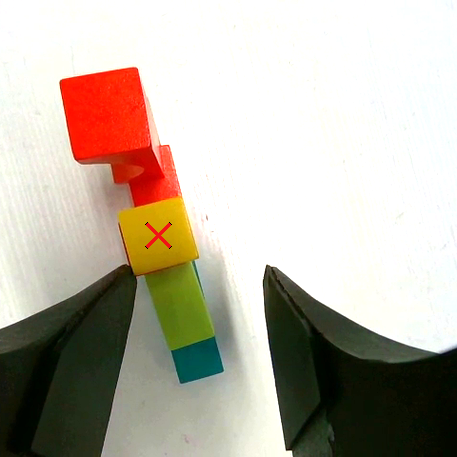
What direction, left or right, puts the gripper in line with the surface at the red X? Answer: left
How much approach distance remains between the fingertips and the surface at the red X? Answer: about 0.006 m
